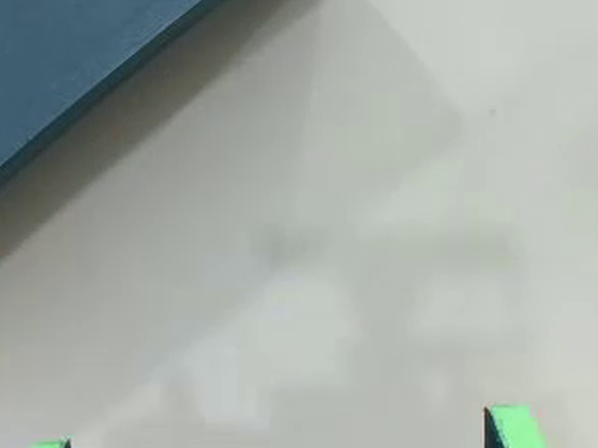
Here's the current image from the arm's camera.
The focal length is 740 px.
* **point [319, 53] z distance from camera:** 0.254 meters
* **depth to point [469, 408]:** 0.234 meters
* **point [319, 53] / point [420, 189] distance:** 0.059 meters
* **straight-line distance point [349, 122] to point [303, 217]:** 0.036 meters
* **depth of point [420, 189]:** 0.244 meters
